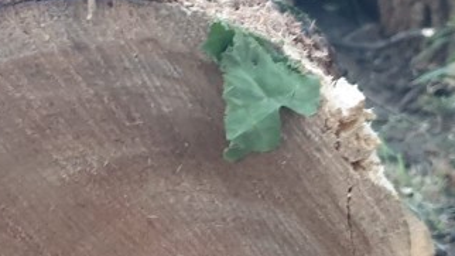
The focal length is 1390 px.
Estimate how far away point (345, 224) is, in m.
0.743
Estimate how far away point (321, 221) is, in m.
0.745
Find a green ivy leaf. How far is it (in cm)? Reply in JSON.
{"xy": [257, 89], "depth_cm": 71.1}
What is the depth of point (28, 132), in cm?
73.6
